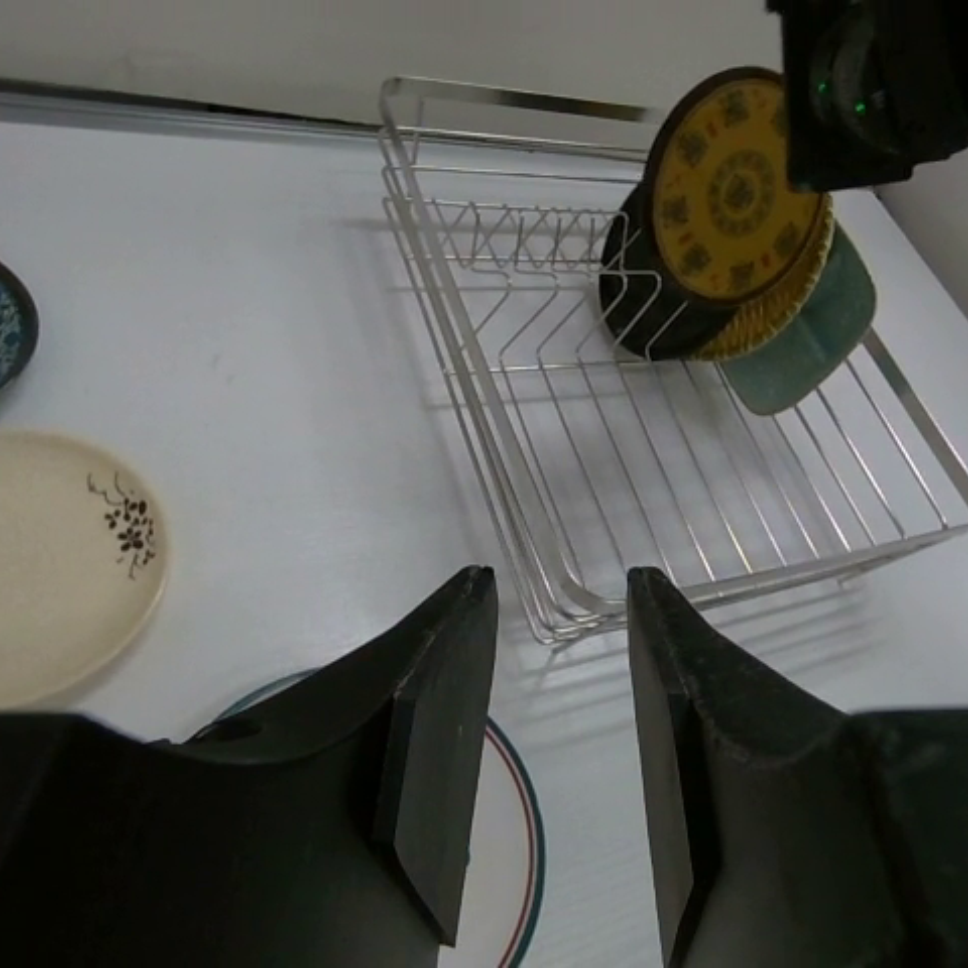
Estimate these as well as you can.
fingertip distance (the cream plate at pixel <51, 533>) ... 36.2cm.
the rack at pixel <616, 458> along-axis offset from the jaw tips ... 29.1cm.
lateral correction for the rack ... Right.
